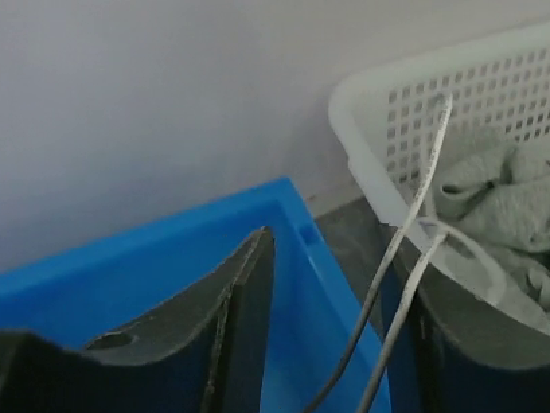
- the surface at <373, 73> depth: 325 mm
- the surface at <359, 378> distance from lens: 222 mm
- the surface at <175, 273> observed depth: 266 mm
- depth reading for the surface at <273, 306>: 315 mm
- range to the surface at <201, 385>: 72 mm
